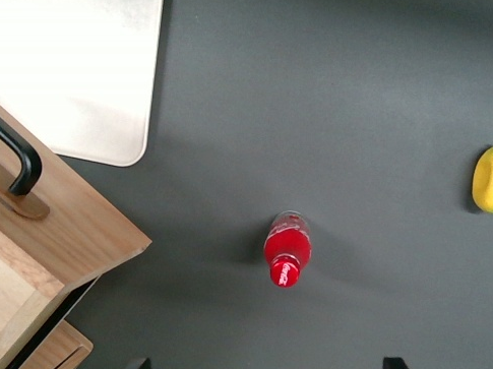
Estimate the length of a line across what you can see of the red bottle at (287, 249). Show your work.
Actual size ≈ 4.9 cm
Endpoints: (264, 249), (310, 249)
Size in pixels = 310 − 264 = 46 px
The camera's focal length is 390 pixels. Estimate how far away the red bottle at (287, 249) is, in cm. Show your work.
Distance = focal length × actual size / size in pixels = 390 × 4.9 / 46 = 41.5 cm
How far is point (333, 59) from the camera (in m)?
0.492
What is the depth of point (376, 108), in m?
0.504
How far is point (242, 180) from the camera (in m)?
0.531
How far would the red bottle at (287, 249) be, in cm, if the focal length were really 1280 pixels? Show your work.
Distance = focal length × actual size / size in pixels = 1280 × 4.9 / 46 = 136.3 cm
